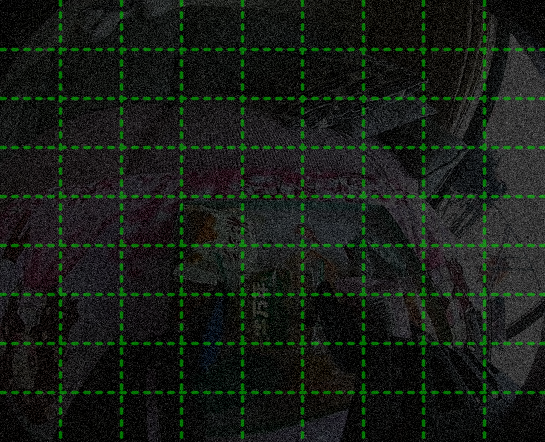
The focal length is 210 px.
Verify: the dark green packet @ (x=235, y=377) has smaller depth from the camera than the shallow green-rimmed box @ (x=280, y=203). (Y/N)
Y
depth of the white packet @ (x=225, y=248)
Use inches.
6 inches or so.
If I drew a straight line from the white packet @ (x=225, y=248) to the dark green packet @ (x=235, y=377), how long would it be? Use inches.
Just about 4 inches.
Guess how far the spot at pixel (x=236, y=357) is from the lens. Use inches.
I'd estimate 5 inches.
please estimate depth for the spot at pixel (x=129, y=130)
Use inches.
It's about 17 inches away.
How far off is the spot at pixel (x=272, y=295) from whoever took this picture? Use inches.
It's 4 inches away.
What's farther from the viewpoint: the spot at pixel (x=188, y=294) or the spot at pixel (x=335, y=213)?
The spot at pixel (x=335, y=213), by depth.
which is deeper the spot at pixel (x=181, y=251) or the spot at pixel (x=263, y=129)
I'd go with the spot at pixel (x=263, y=129).
